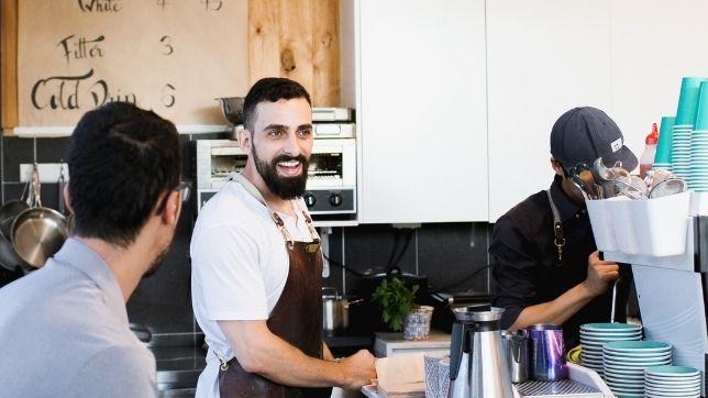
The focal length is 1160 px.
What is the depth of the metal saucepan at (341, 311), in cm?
440.2
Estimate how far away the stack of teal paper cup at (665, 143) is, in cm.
256.6
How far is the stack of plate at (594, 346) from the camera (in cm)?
267.0
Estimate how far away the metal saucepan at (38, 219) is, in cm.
431.6
